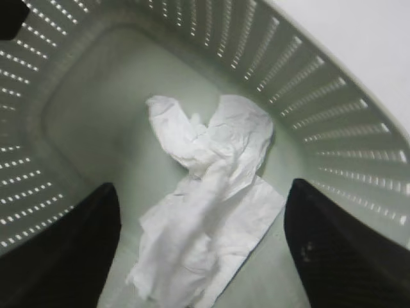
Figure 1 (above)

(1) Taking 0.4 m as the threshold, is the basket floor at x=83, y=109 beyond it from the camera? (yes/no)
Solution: No
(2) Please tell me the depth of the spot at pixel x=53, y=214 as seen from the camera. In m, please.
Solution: 0.237 m
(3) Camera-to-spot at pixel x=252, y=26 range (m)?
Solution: 0.182 m
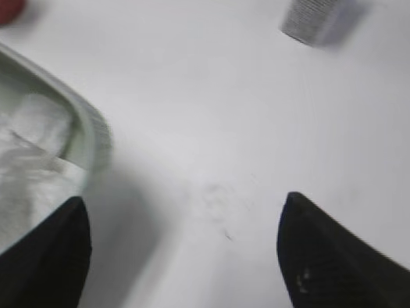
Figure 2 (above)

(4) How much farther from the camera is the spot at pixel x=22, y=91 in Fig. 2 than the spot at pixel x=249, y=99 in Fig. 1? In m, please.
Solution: 0.080 m
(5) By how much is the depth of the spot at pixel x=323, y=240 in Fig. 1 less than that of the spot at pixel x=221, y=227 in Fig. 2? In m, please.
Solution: 0.213 m
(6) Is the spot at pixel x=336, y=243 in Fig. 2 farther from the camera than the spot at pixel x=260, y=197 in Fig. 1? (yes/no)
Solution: No
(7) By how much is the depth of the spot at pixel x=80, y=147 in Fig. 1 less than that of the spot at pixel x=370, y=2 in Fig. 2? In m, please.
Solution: 0.094 m
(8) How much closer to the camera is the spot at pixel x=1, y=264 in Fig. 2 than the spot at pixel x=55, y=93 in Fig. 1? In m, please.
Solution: 0.189 m
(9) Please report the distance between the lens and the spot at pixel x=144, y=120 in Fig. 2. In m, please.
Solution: 0.328 m
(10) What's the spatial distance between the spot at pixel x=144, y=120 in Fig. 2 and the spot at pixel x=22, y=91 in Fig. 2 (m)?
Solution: 0.109 m
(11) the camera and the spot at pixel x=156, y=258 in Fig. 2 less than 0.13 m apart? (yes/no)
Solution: No
